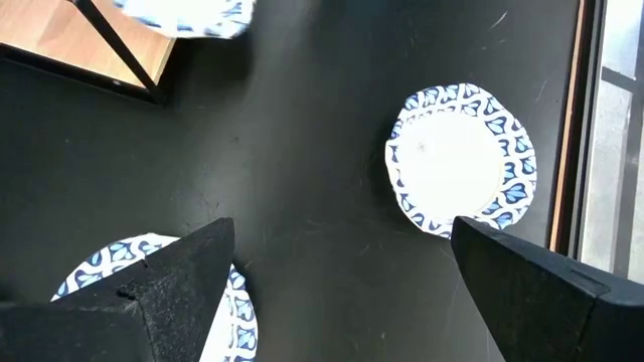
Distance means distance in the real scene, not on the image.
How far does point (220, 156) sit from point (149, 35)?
0.142 metres

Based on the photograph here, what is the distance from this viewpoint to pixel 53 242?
32.9 centimetres

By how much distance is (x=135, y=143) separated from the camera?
358mm

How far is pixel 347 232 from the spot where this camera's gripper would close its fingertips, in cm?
27.3

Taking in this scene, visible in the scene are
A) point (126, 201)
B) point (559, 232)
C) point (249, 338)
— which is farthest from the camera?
point (559, 232)

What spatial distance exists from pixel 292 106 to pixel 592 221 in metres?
0.417

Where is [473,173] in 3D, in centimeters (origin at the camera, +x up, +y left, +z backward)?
(0.9, -19.0, -40.6)

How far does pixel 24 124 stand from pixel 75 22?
12.2 cm

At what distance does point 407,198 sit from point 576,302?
0.289m

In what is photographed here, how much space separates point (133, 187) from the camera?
35.0 centimetres

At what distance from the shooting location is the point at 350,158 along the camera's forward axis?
15.50 inches

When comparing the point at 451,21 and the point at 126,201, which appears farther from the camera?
the point at 451,21

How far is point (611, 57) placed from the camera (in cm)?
52.2

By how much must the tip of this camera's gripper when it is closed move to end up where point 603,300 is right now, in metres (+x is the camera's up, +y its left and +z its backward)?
(-0.003, -0.041, 0.050)

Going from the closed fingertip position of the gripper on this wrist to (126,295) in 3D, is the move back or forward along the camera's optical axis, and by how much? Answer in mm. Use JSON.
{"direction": "back", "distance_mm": 50}

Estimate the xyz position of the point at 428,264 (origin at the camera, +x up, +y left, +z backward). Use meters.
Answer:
(-0.099, -0.127, -0.386)

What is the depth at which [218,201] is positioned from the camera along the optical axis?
362 millimetres

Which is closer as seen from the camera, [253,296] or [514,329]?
[514,329]

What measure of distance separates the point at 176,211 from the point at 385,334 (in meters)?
0.267

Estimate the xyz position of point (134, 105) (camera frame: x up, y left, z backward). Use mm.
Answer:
(85, 208, -365)

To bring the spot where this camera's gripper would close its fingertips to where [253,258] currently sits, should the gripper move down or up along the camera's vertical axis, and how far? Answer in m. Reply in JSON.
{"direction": "down", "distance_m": 0.067}

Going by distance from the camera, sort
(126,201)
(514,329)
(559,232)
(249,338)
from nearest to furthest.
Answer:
(514,329)
(249,338)
(126,201)
(559,232)

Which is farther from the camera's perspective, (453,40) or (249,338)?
(453,40)

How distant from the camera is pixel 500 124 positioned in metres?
0.395

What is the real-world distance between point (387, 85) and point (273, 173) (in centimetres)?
18.5

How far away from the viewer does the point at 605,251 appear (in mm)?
438

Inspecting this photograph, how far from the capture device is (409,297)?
376 millimetres
